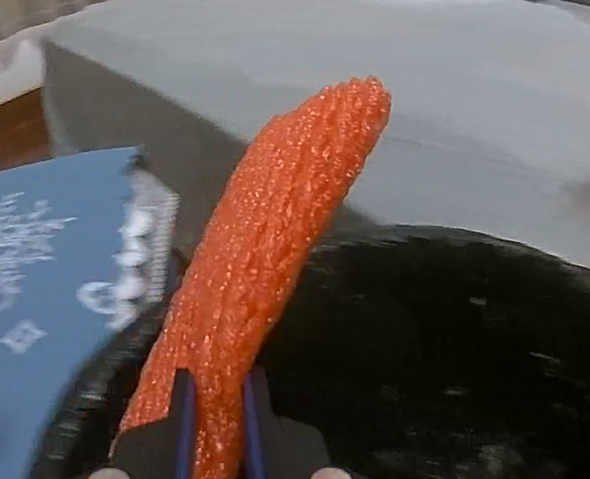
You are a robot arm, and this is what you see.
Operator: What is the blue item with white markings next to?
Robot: It is next to the round black container.
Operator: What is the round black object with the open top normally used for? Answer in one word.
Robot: Holding
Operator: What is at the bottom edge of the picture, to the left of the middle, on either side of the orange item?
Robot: Dark gripper fingers
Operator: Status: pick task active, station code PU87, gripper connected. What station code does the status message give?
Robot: PU87
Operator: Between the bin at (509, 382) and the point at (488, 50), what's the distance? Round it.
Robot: It's about 64 cm.
